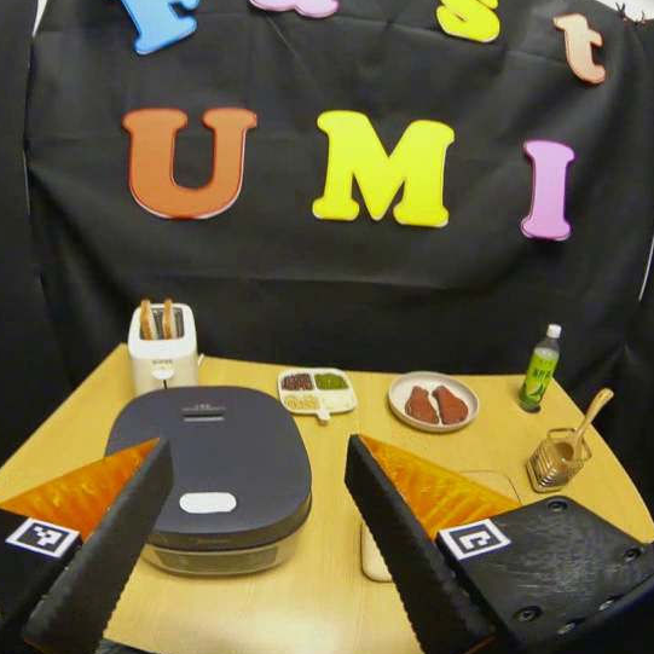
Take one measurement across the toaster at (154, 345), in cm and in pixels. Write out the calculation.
Physical size ≈ 11.7 cm
Edges: (128, 349), (197, 339)
Apparent size = √((197 − 128)² + (349 − 339)²) = 70 px
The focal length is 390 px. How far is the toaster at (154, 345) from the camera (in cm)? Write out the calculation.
Distance = focal length × physical size / apparent size = 390 × 11.7 / 70 = 65.2 cm
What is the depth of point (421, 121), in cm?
78.6
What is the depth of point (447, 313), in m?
0.927
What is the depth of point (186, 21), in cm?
72.2
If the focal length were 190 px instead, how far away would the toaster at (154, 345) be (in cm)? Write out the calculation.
Distance = focal length × physical size / apparent size = 190 × 11.7 / 70 = 31.8 cm
